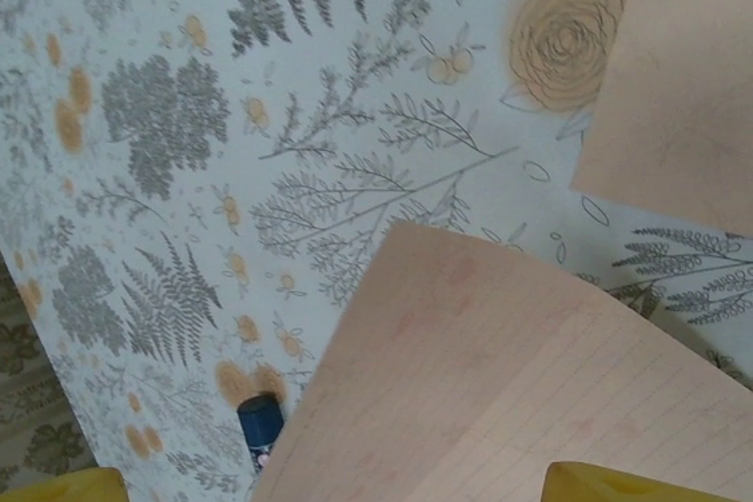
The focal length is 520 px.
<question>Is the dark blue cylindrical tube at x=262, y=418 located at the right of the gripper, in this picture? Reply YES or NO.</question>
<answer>NO</answer>
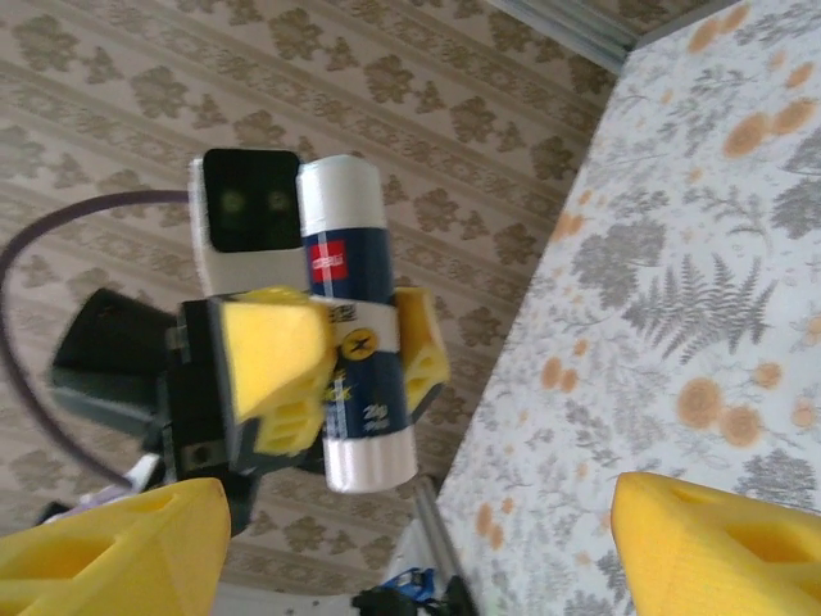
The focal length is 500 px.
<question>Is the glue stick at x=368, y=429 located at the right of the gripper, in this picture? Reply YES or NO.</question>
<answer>NO</answer>
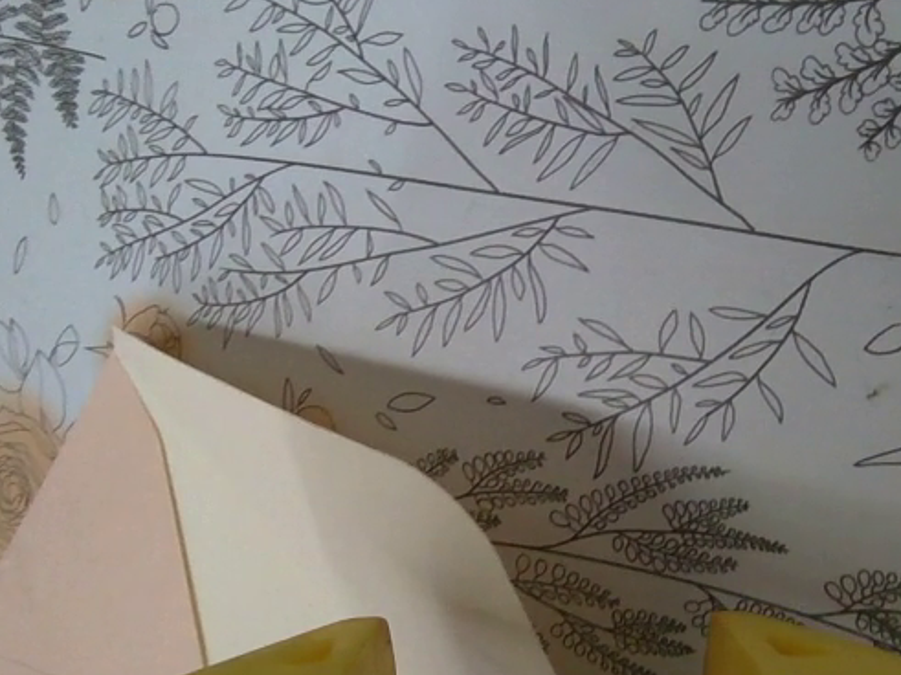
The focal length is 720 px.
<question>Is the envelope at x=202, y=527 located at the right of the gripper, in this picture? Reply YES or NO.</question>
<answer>NO</answer>
